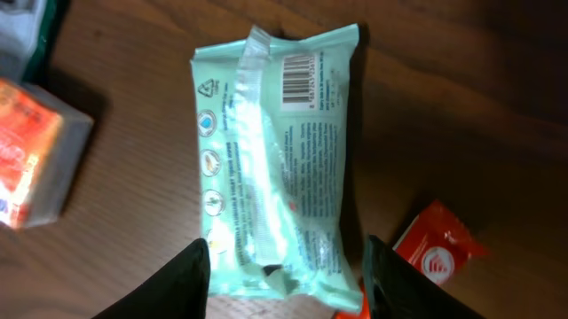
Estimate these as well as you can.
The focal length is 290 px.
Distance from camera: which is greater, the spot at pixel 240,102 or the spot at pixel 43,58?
the spot at pixel 43,58
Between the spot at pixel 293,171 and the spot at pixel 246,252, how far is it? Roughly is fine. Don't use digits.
forty-seven millimetres
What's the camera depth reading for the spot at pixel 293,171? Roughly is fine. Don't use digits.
one hundred twenty-seven millimetres
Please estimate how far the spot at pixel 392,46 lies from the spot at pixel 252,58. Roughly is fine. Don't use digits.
sixty-nine millimetres
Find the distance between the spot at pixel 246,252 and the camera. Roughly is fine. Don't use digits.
one hundred thirty-eight millimetres
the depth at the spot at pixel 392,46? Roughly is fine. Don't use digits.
one hundred forty-one millimetres
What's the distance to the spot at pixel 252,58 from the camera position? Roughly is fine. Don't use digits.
one hundred thirty-four millimetres
